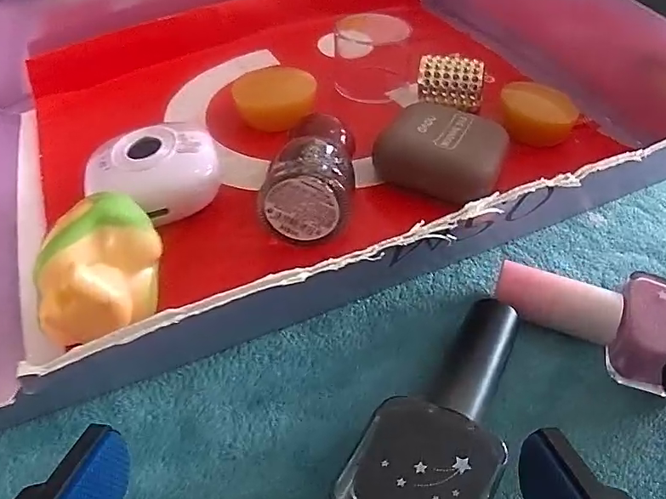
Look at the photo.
**Question:** The brown compact at x=436, y=150 to the black nail polish bottle at x=412, y=491, how far? Roughly is fine.
**Answer:** Just about 0.12 m.

**Question:** How wide do my fingers need to spread to hold the brown compact? Roughly is fine.
**Answer:** My estimate is 0.05 m.

**Question:** Compare the depth of the black nail polish bottle and the brown compact. Which is farther?
**Answer:** The brown compact is deeper.

